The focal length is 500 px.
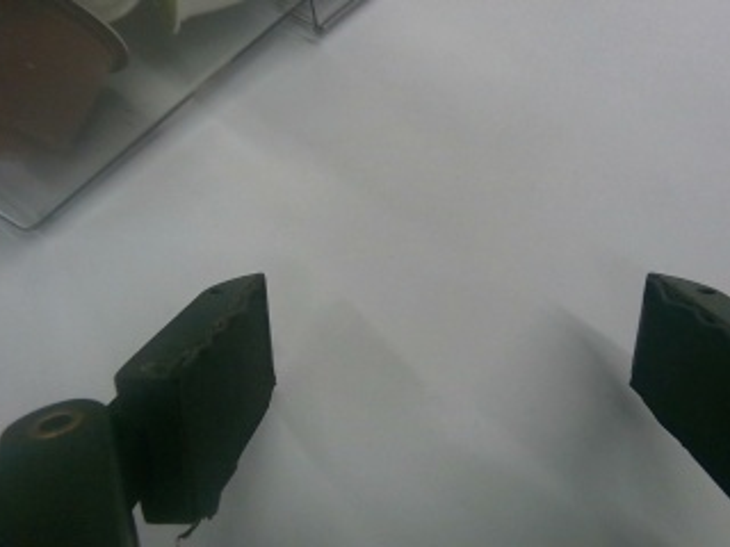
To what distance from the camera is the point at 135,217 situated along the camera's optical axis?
130 mm

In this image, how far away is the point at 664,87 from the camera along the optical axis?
140 millimetres

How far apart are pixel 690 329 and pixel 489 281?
0.05m

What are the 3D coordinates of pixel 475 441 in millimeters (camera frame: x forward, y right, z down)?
(101, 23, 35)

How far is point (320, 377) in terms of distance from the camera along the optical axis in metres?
0.11

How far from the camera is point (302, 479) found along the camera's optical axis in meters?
0.10

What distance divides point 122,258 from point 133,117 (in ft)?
0.15

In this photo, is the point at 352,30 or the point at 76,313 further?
the point at 352,30

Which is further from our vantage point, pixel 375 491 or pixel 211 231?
pixel 211 231

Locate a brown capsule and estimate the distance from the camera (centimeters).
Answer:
(7, 69), 10.5 centimeters

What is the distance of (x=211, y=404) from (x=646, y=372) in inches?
2.82

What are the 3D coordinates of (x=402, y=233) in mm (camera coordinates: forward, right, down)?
(124, 10, -10)

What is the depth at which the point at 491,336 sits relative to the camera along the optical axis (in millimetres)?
111

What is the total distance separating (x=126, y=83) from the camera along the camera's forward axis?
15.0 cm

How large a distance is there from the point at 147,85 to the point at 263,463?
0.11m

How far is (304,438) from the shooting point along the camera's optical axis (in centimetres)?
10.4

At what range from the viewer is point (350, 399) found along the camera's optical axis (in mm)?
107

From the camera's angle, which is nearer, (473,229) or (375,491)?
(375,491)
